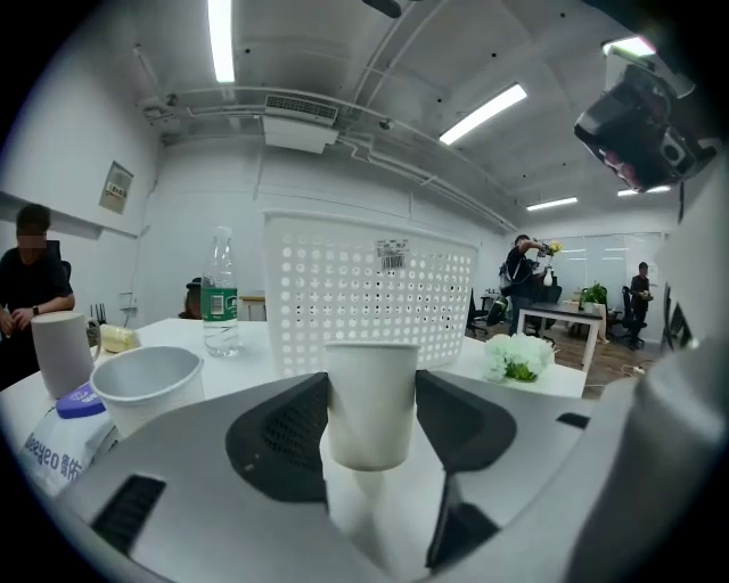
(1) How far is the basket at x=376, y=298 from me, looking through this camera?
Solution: Its depth is about 21 centimeters.
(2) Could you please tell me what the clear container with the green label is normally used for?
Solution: It is normally used for holding drinking water.
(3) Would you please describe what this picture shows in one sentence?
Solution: A wide-angle view of a workspace shows a white table with a perforated white basket, a green-labelled bottle, cups and pale flowers, with a gripper in the foreground and people in the room behind.
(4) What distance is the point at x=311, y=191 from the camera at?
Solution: Approximately 232 centimeters.
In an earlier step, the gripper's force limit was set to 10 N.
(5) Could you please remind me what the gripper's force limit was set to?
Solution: The gripper's force limit was set to 10 N.
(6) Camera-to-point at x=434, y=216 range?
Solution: Depth: 328 centimeters.
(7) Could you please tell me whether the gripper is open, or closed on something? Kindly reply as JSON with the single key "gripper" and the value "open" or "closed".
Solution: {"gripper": "closed"}
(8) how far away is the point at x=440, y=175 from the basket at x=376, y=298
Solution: roughly 400 centimeters
